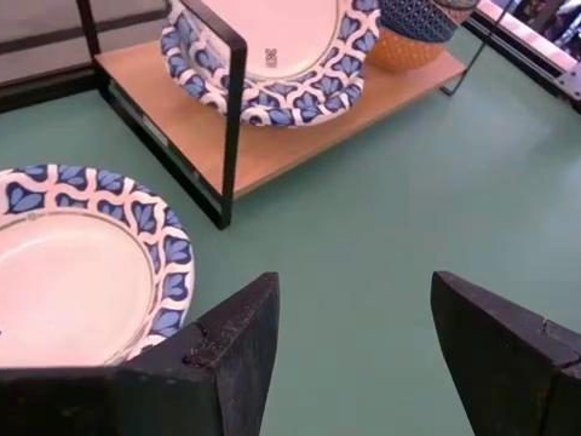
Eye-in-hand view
Operator: How far forward is the shelf board @ 275,147, measured from the fingertips along where the gripper points? Measure in millimetres. No need to be exact.
Robot: 265 mm
Operator: From the fingertips, how far forward (along the gripper axis) is the blue bowl @ 431,26? Measure in millimetres. No need to be exact.
Robot: 365 mm
Operator: Determine the left-right offset of the shelf board @ 275,147 from the fingertips. Measure in millimetres. No need to be exact.
Robot: left by 53 mm
Operator: How far left or right of the fingertips is the blue bowl @ 431,26? Measure in millimetres. No need to be exact.
Robot: right by 106 mm
